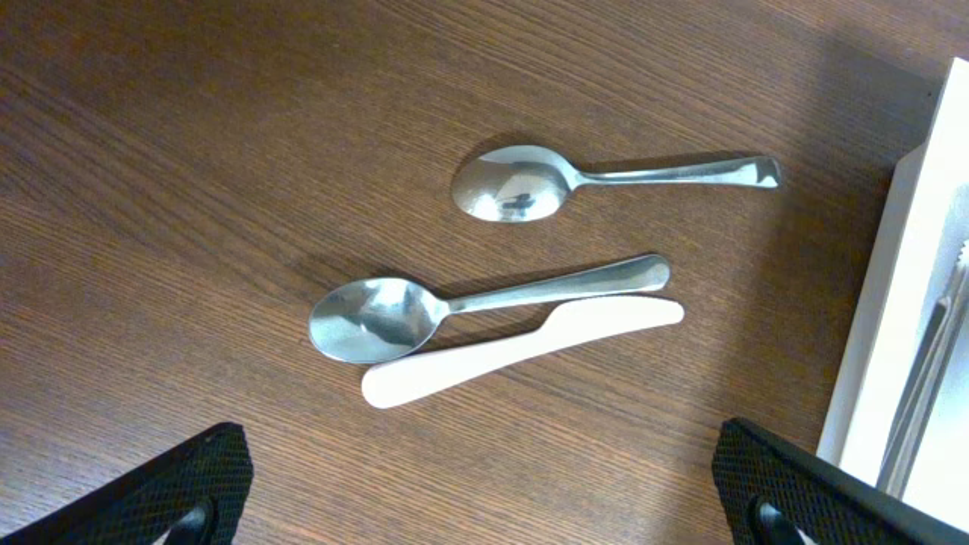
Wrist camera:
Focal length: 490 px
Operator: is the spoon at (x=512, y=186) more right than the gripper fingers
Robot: yes
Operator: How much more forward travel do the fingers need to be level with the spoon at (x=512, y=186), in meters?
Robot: 0.188 m
